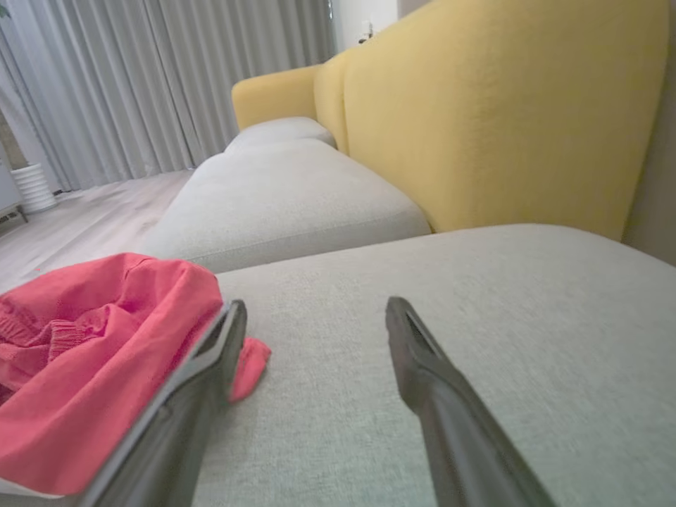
Give the depth of the spot at (141, 343) relative to the camera.
=> Roughly 7.3 inches
What is the true 3D distance from the spot at (60, 299) to the spot at (318, 40)?
=> Roughly 142.8 inches
What's the z-distance of the spot at (231, 70) from the camera?
=> Roughly 127.5 inches
distance from the spot at (231, 70) to the spot at (113, 409)?
=> Roughly 143.6 inches
Need the camera-distance difference: the spot at (318, 40) minus the spot at (113, 409).
=> Roughly 122.4 inches
Compare the depth of the spot at (297, 207) and the spot at (308, 390); which is closer to the camera?
=> The spot at (308, 390)
need distance the spot at (141, 343) to the spot at (297, 207)
=> Roughly 19.5 inches
